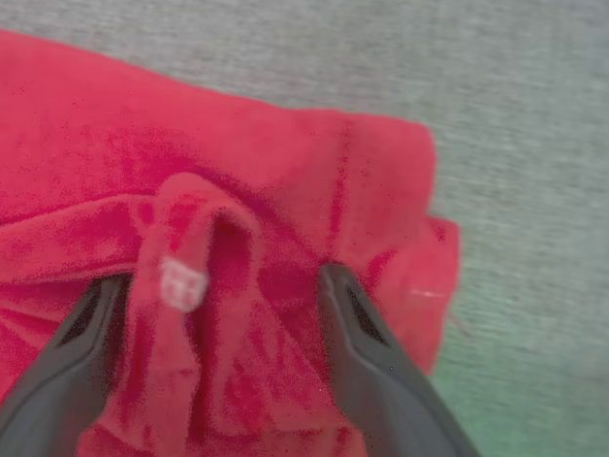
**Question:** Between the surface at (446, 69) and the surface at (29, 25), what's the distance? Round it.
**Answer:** Roughly 10cm.

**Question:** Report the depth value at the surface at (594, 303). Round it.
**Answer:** Its depth is about 12cm.

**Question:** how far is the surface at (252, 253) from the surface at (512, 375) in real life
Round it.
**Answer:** Straight line: 6cm.

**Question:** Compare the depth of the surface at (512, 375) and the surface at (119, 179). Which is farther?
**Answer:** The surface at (512, 375) sits farther back.

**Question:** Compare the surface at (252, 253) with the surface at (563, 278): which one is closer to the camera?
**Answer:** The surface at (252, 253) is closer.

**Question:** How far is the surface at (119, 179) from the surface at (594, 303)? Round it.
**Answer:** Straight line: 11cm.

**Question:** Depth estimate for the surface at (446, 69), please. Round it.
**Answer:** 12cm, roughly.

